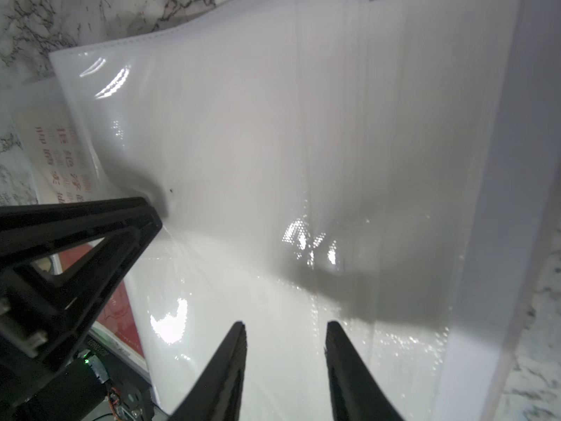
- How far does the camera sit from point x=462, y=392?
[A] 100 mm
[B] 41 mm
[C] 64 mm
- [A] 100 mm
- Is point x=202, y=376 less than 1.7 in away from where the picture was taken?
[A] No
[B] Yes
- [A] No
